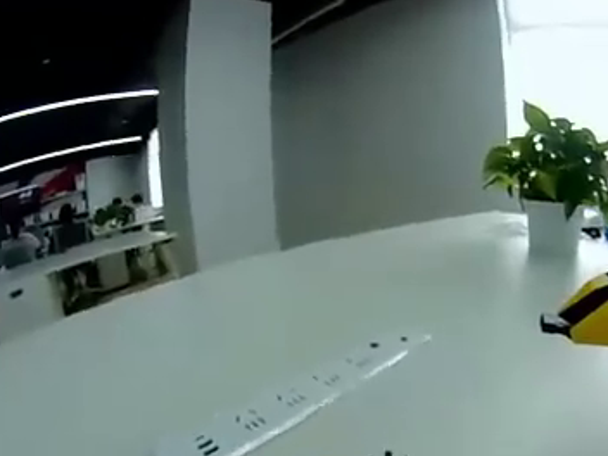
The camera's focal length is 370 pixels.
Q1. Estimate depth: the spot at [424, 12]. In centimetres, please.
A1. About 230 centimetres.

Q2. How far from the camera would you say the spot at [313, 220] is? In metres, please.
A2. I'd estimate 3.48 metres.

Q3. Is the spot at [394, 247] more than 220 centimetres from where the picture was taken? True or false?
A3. False.

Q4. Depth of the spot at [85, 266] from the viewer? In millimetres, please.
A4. Roughly 3860 millimetres.

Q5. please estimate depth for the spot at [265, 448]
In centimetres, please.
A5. Approximately 23 centimetres.

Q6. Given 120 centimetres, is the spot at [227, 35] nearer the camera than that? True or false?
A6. False.

